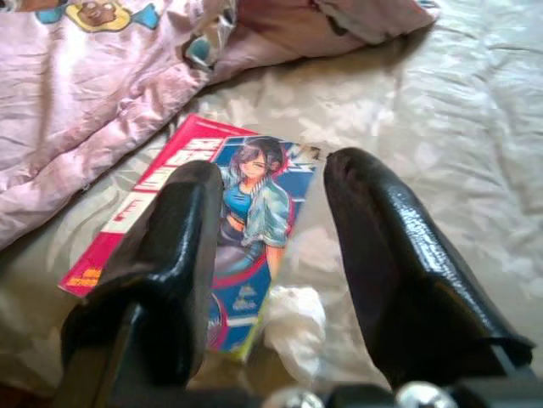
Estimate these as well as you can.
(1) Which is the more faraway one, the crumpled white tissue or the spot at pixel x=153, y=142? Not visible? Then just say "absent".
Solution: the spot at pixel x=153, y=142
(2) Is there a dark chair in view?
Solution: no
